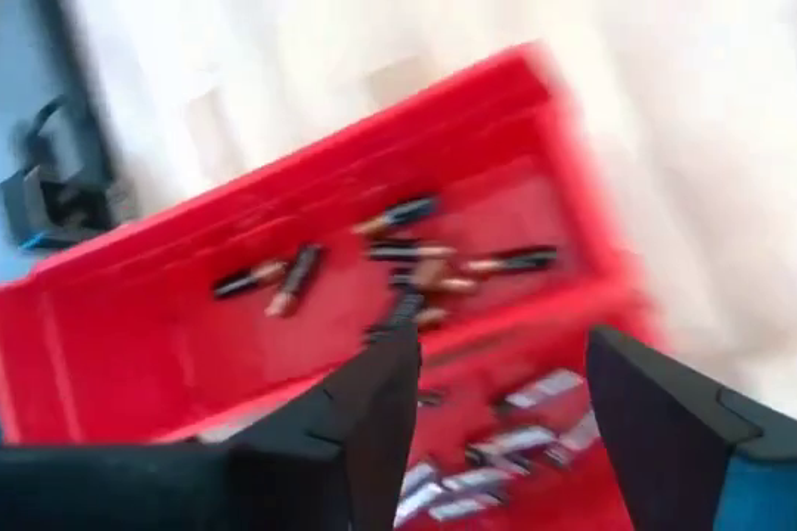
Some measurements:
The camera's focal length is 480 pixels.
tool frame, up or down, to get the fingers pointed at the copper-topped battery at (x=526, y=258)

down

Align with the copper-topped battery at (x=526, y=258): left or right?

right

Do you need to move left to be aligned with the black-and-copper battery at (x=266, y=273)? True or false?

true

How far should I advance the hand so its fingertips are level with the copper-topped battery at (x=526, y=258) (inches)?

about 6.1in

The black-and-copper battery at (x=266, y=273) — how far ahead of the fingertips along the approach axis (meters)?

about 0.178m

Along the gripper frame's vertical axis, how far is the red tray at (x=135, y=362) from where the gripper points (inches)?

down: 3.8in

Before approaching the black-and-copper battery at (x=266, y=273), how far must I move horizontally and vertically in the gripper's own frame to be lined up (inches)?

left: 5.2in, down: 2.1in

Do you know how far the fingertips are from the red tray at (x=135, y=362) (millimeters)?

about 270mm

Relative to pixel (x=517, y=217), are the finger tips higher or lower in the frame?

lower

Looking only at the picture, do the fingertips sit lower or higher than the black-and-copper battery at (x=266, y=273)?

lower

